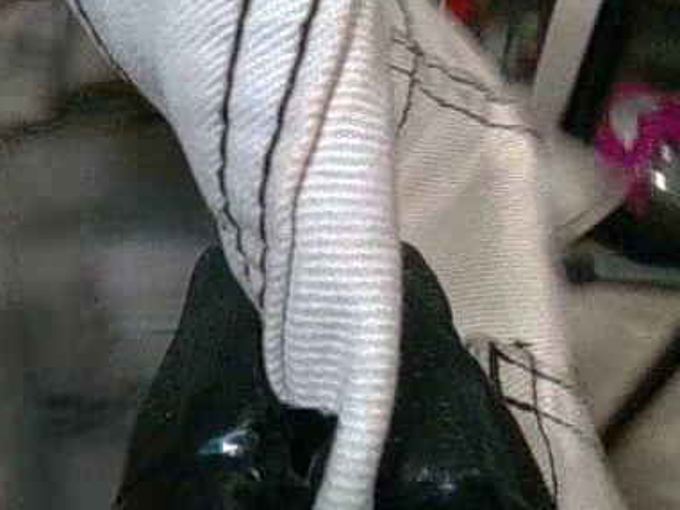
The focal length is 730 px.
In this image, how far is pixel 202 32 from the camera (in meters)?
0.06

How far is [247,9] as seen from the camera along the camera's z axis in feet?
0.19

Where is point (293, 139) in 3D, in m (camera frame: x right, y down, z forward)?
(-0.004, -0.009, 0.057)

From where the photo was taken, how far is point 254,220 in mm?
61

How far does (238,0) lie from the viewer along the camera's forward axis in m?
0.06

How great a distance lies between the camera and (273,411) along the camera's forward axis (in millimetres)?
58

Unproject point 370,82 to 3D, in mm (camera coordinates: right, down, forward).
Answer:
(2, -14, 58)

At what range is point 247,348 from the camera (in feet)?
0.20

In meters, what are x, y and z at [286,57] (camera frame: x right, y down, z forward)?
(-0.004, -0.016, 0.057)

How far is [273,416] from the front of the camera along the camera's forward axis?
0.191ft

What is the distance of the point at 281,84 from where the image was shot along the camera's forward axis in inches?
2.27

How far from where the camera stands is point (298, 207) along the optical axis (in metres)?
0.06
